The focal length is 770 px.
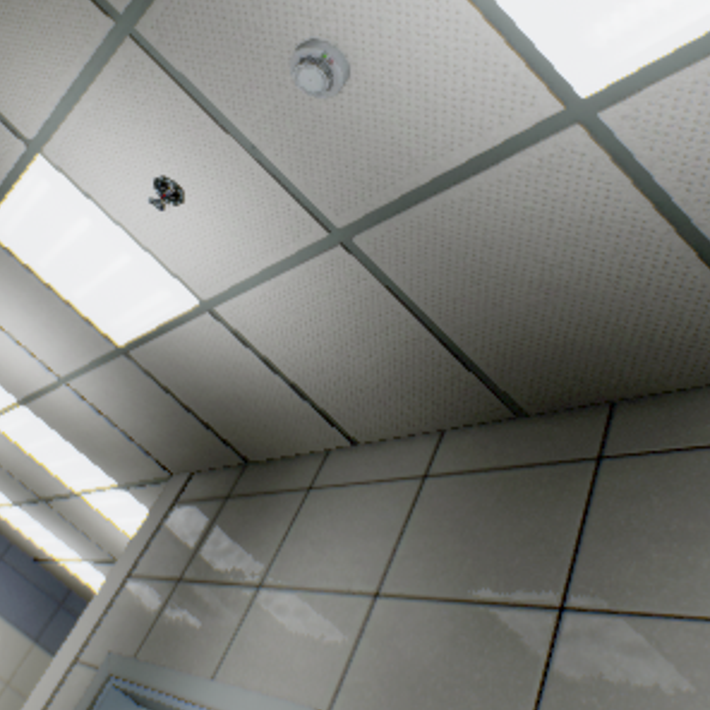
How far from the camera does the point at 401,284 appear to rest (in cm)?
269

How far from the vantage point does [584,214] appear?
2.12 metres

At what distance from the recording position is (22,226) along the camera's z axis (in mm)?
3588

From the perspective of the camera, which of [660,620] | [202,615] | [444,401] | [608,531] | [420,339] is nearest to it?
[660,620]

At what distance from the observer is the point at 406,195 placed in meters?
2.35

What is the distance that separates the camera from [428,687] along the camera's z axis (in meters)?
2.55

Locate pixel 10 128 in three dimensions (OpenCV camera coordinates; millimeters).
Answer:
(-1449, -952, 2993)

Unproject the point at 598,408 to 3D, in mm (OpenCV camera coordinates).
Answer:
(808, 145, 2764)

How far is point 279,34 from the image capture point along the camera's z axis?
2.03 m

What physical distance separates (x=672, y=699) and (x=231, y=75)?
1.95m

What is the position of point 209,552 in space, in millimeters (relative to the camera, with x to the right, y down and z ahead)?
(-764, 961, 4201)

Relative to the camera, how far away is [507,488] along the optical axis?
285cm

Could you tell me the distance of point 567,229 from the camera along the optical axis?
218 cm

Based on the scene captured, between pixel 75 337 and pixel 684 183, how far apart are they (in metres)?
3.41

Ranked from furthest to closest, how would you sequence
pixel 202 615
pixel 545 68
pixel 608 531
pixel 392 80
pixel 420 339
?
pixel 202 615 > pixel 420 339 > pixel 608 531 > pixel 392 80 > pixel 545 68

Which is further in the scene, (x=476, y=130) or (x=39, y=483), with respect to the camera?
(x=39, y=483)

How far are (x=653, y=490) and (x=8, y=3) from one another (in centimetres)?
257

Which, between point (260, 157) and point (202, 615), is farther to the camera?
point (202, 615)

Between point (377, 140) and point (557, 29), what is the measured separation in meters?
0.65

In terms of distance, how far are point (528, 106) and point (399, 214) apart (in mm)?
623

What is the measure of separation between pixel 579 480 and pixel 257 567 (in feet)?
5.58

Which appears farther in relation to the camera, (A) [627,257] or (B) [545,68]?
(A) [627,257]

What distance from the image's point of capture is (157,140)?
8.63 feet
